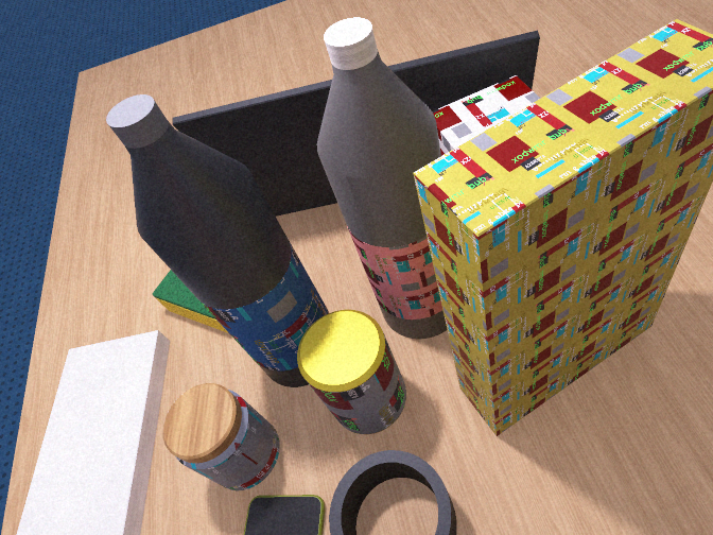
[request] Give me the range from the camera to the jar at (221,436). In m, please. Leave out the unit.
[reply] 0.416
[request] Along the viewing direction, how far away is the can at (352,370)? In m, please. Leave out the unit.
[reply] 0.407
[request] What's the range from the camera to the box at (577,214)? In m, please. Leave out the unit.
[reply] 0.267
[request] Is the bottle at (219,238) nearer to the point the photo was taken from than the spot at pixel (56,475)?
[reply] yes
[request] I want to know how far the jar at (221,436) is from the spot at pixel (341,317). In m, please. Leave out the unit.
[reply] 0.131
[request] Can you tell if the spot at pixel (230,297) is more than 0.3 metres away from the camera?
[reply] yes
